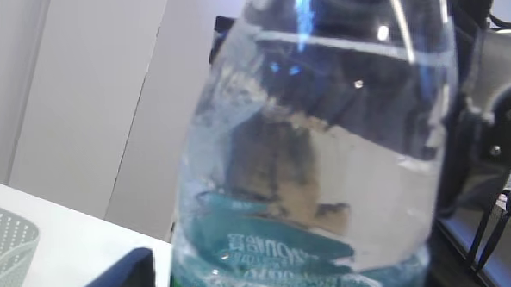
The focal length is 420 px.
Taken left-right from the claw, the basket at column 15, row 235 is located 27.7 cm to the left.
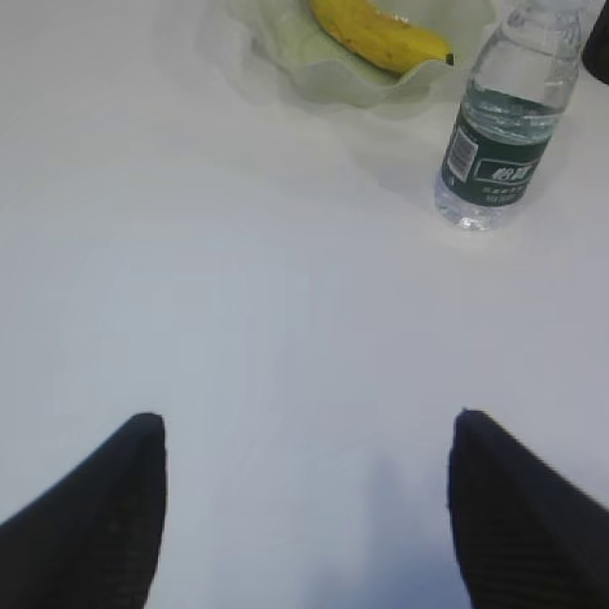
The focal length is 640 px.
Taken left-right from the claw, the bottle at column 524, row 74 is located 12.3 cm to the right.
